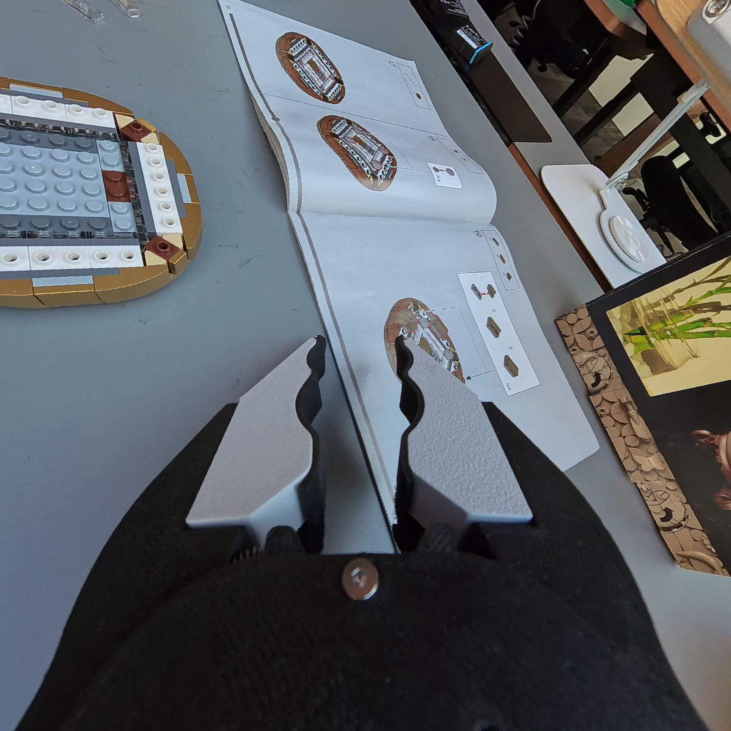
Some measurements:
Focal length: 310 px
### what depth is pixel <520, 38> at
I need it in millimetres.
1282 millimetres

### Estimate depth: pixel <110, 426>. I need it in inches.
4.5 inches

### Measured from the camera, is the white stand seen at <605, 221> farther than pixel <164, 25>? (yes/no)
yes

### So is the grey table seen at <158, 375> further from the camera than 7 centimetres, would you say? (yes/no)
yes

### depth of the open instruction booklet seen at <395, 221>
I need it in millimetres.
214 millimetres

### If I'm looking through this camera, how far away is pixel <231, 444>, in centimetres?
8.0 centimetres

